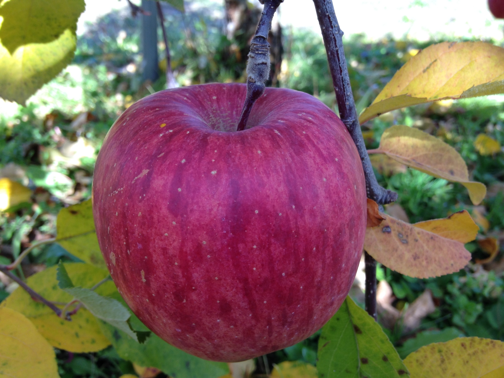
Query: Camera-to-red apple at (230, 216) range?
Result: ~14.8 centimeters
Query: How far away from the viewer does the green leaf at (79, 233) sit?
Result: ~21.6 centimeters
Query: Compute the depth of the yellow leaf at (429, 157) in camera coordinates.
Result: ~20.4 centimeters
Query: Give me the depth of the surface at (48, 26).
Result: ~19.9 centimeters
